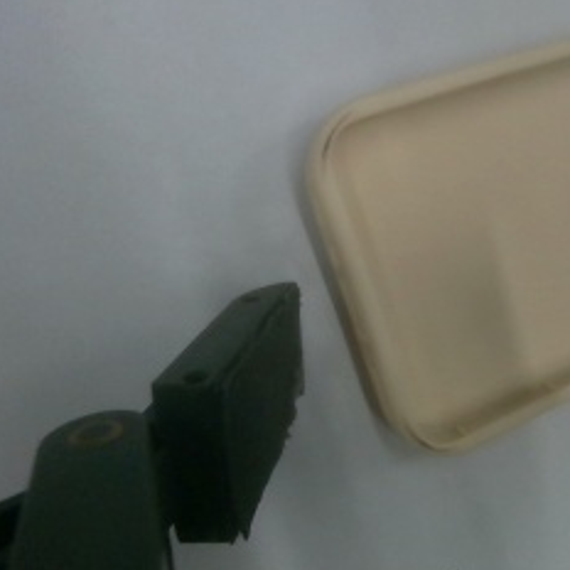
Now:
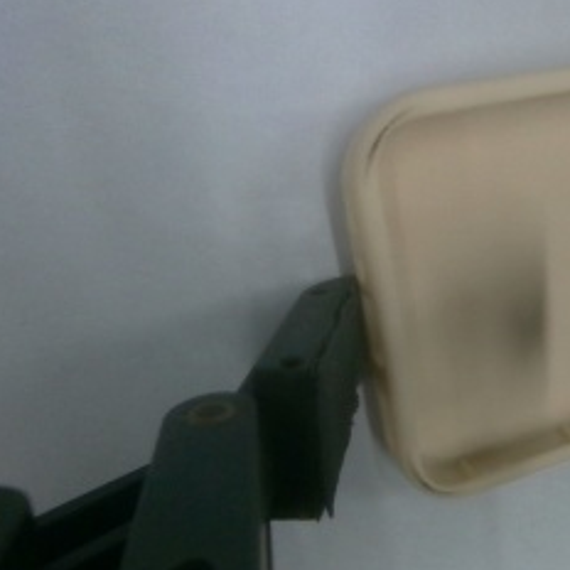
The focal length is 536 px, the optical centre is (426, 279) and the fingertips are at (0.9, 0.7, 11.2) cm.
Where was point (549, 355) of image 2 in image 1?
[518, 321]
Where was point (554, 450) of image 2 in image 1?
[539, 401]
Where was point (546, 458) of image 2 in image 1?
[534, 408]
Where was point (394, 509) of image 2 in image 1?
[397, 472]
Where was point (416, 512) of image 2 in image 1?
[417, 468]
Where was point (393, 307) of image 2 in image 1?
[368, 284]
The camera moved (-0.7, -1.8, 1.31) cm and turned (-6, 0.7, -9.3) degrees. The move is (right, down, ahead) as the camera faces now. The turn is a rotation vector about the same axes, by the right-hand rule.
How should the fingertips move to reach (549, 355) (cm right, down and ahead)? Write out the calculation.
Same point in image 1: (518, 321)
Lens distortion: small
Without the rotation = (518, 321) rotated by (6, -0.7, 9.3) degrees = (508, 279)
Parallax in y = 279 - 355 = -76 px
Pixels from centre = 279 - 279 = 0 px
Depth = (focal length * move down - pixels from centre * move ahead) / parallax = (536 * (-1.8) - 0 * 1.31) / (-76) = (-964.8 - 0) / (-76) = -964.8 / (-76) = 12.7 cm
Right of the camera = (x - centre x) * depth / focal length = (549 - 426) * 12.7 / 536 = 2.9 cm
Down from the camera = (y - centre y) * depth / focal length = (355 - 279) * 12.7 / 536 = 1.8 cm
Offset = (right, down, depth) - fingertips = (2.9, 1.8, 12.7) - (0.9, 0.7, 11.2) = (2.0, 1.1, 1.5) cm
Between the fingers? maybe
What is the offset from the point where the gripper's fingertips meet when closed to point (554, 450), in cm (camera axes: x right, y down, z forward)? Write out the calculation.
Same point in image 1: (539, 401)
Lens distortion: small
Without the rotation = (539, 401) rotated by (6, -0.7, 9.3) degrees = (514, 359)
Parallax in y = 359 - 450 = -91 px
Pixels from centre = 359 - 279 = 80 px
Depth = (focal length * move down - pixels from centre * move ahead) / parallax = (536 * (-1.8) - 80 * 1.31) / (-91) = (-964.8 - 104.8) / (-91) = -1069.6 / (-91) = 11.8 cm
Right of the camera = (x - centre x) * depth / focal length = (554 - 426) * 11.8 / 536 = 2.8 cm
Down from the camera = (y - centre y) * depth / focal length = (450 - 279) * 11.8 / 536 = 3.8 cm
Offset = (right, down, depth) - fingertips = (2.8, 3.8, 11.8) - (0.9, 0.7, 11.2) = (1.9, 3.1, 0.6) cm
Between the fingers? no
